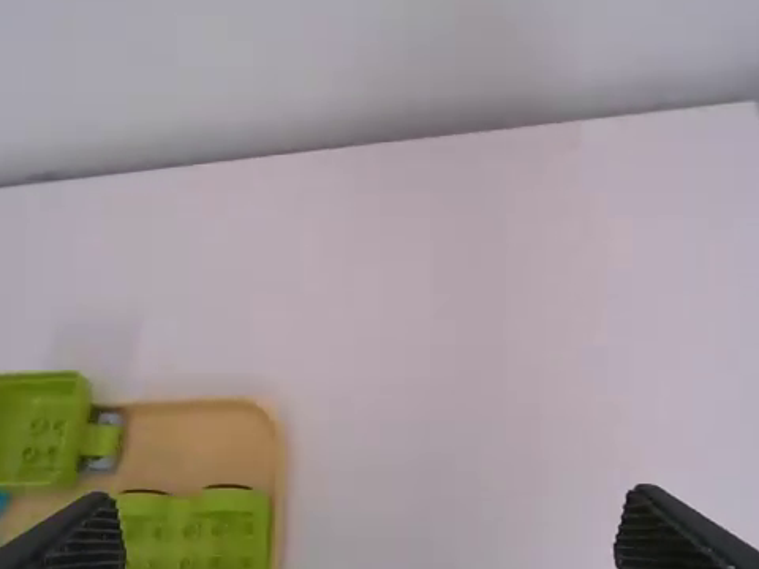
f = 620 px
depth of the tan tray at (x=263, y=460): 35.0 cm
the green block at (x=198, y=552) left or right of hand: left
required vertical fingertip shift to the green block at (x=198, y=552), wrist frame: 18.0 cm down
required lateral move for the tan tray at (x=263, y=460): left
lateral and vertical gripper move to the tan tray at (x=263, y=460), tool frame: 6.0 cm left and 16.3 cm down
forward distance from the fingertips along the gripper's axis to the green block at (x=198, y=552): 15.4 cm
